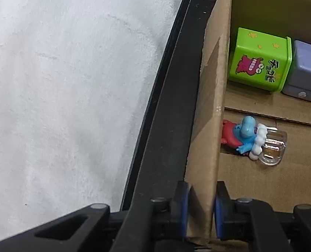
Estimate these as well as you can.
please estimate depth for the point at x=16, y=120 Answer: Approximately 23.1 cm
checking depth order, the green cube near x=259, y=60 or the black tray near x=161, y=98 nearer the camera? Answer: The green cube
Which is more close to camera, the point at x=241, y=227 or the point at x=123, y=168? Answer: The point at x=241, y=227
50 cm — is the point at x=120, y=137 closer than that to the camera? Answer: Yes
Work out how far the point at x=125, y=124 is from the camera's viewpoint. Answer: Approximately 23.1 cm
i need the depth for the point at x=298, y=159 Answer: Approximately 21.7 cm
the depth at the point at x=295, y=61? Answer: Approximately 20.8 cm
